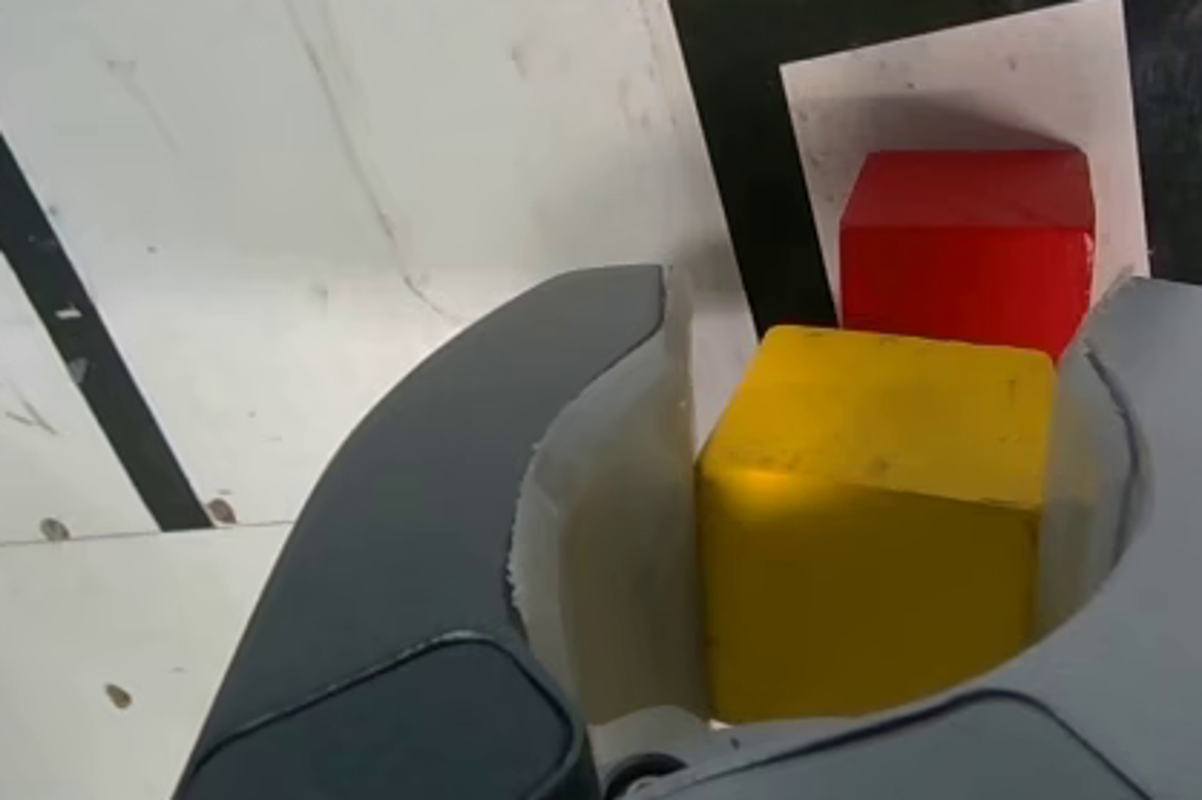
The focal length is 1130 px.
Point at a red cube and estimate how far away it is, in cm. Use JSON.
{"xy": [967, 248], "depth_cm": 17.9}
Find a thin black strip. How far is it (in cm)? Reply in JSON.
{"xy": [30, 254], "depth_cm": 28.5}
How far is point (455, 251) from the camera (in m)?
0.251
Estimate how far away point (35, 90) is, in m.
0.259
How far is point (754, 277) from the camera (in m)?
0.235
